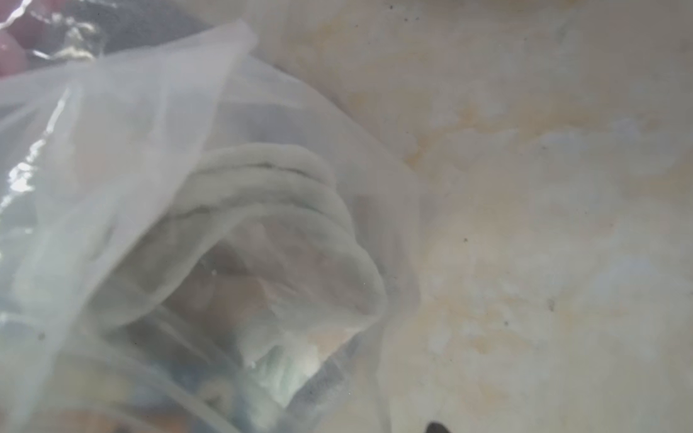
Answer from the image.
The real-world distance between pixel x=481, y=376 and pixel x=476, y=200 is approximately 0.07 metres.
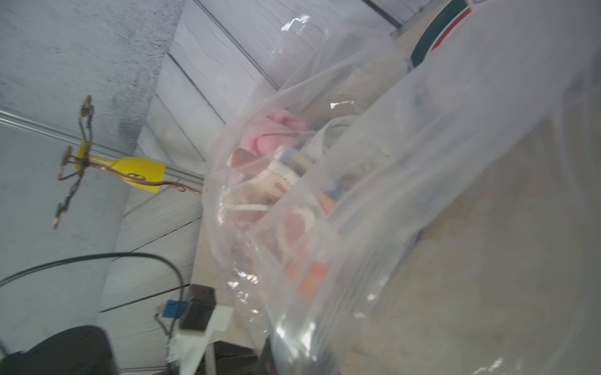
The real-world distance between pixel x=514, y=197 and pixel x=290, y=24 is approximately 0.36 metres.
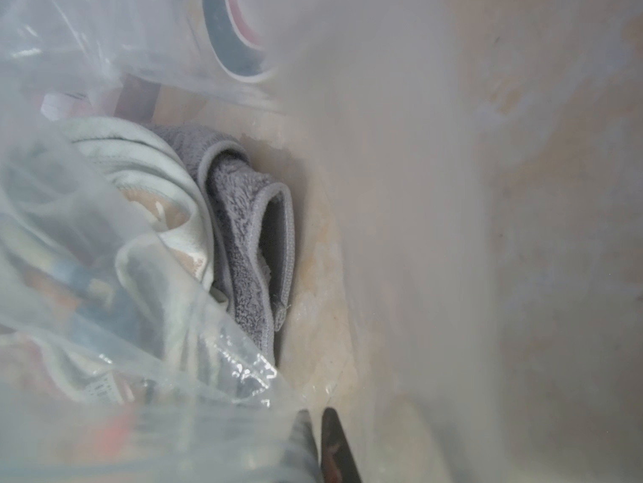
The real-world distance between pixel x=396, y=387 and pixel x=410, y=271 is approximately 0.04 metres.
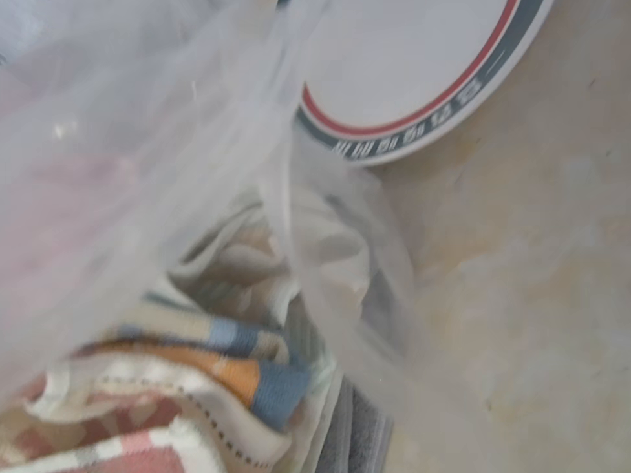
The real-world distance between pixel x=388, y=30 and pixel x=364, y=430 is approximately 0.20 metres.
